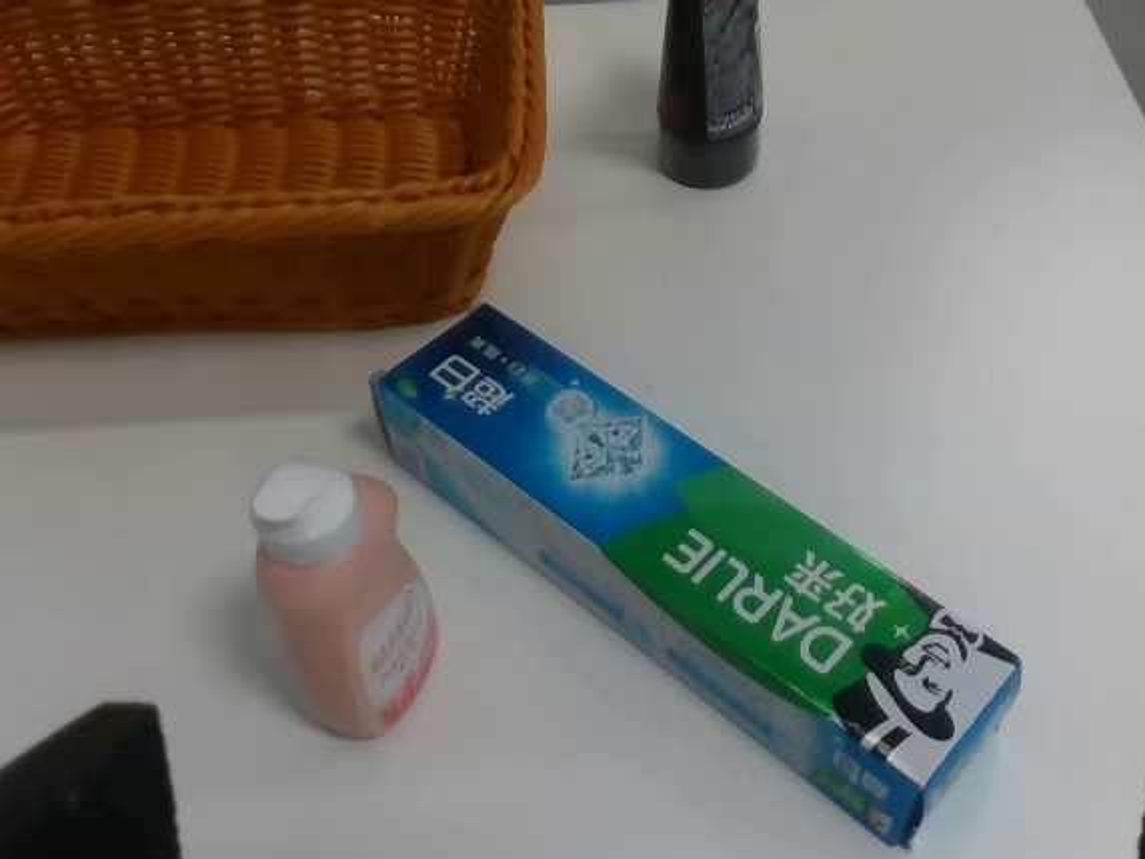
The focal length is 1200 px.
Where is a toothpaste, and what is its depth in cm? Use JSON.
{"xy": [693, 551], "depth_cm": 38.7}
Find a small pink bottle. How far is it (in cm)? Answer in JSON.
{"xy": [339, 601], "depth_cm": 33.7}
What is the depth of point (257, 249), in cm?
43.7
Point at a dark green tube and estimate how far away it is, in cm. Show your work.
Pixel: (713, 91)
Edge pixels: (659, 94), (761, 94)
Size in pixels = 761 - 659 = 102 px
Actual size ≈ 4.5 cm
Depth = focal length × actual size / size in pixels = 1200 × 4.5 / 102 = 52.9 cm
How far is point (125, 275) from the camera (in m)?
0.451
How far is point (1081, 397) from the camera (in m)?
0.475
